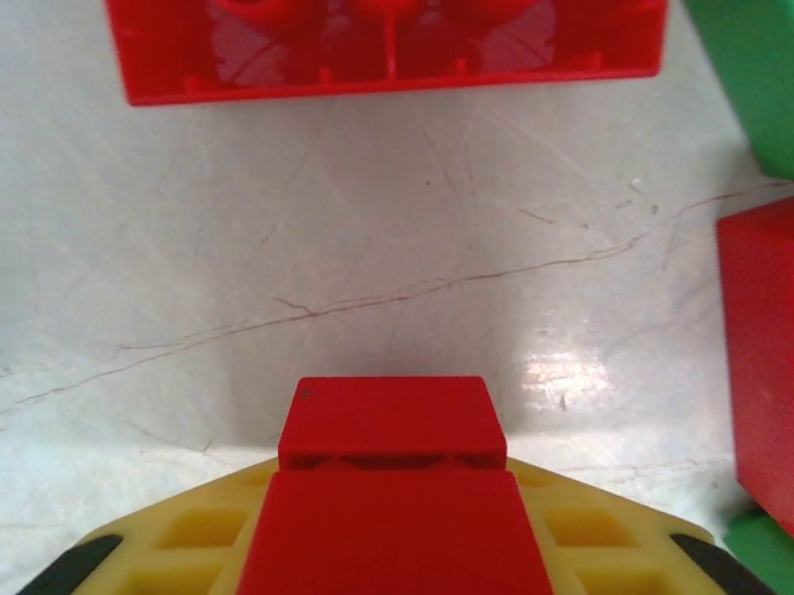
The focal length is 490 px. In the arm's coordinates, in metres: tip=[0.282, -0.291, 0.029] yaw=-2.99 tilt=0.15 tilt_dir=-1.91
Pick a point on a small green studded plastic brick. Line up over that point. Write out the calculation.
Small green studded plastic brick: at (748, 34)
Where the gripper would land: (389, 448)
Gap right in the picture ≈ 0.051 m
Gap up in the picture ≈ 0.076 m
Picture right, in the arm's axes = (cos(yaw), sin(yaw)) = (cos(-2.99), sin(-2.99)) = (-0.989, -0.151)
Picture up, in the arm's axes = (-sin(yaw), cos(yaw)) = (0.151, -0.989)
Move = gap right · picture right + gap up · picture up = 0.051 · (-0.989, -0.151) + 0.076 · (0.151, -0.989) = (-0.039, -0.083) m
Goal = tip + move = (0.282, -0.291) + (-0.039, -0.083) = (0.243, -0.374) m
Length of the move = √((-0.039)² + (-0.083)²) = 0.092 m
Lined up already (within 0.02 m)? 0.092 ≥ 0.02, so no
